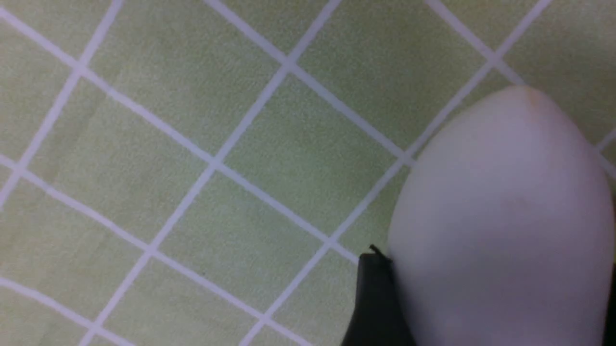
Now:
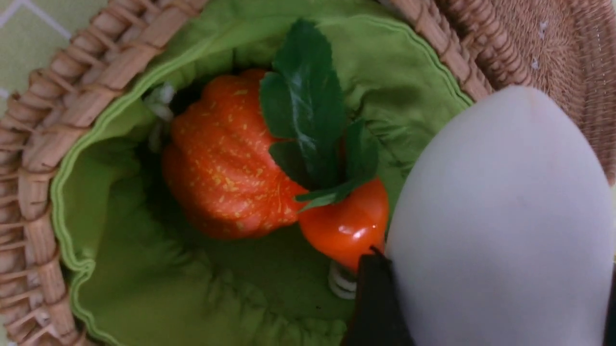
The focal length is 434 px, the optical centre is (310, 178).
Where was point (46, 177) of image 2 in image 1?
out of view
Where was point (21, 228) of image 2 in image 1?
out of view
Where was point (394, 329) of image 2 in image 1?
on the gripper
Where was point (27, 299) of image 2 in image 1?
out of view
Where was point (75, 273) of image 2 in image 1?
out of view
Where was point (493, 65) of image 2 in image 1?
out of view
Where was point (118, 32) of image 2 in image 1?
out of view
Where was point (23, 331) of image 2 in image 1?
out of view
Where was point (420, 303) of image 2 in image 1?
moved
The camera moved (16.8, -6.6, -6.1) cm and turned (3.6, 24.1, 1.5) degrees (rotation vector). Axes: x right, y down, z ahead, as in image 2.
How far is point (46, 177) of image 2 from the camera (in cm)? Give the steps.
Same point in image 1: out of view, so can't triangulate
Depth by eye ~ 10.3 cm
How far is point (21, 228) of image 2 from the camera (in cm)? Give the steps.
Same point in image 1: out of view, so can't triangulate
Depth by eye ~ 11.1 cm
